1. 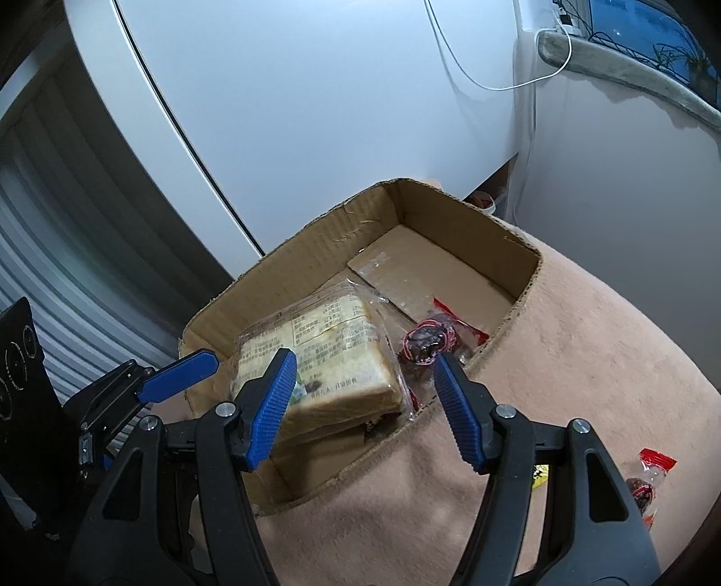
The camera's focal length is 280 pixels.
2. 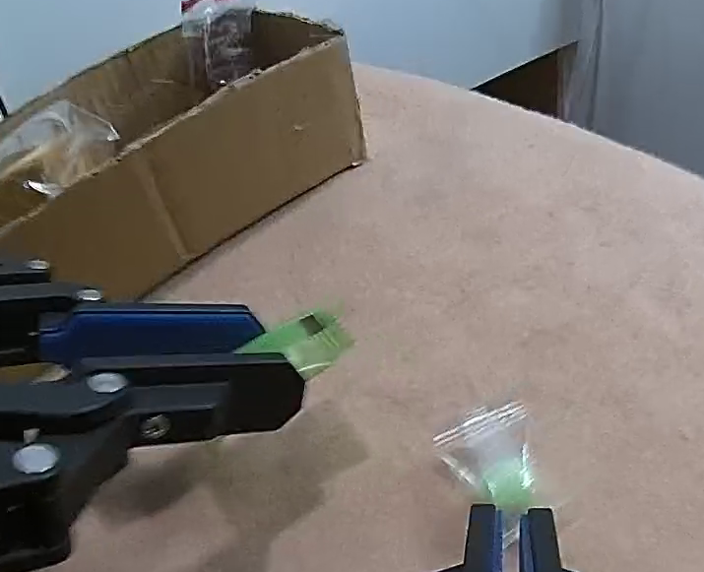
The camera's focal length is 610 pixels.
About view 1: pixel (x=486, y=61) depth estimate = 320 millimeters.
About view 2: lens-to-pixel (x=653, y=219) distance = 209 millimeters.
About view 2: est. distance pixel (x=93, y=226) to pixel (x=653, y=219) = 211 millimeters.
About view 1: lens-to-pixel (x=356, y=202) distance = 252 millimeters.
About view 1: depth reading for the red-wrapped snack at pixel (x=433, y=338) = 174 millimeters.
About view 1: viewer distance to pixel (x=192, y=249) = 341 millimeters.
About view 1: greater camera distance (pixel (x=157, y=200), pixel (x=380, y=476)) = Pixel (x=157, y=200).
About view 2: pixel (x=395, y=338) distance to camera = 195 millimeters.
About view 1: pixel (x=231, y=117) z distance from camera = 184 millimeters.
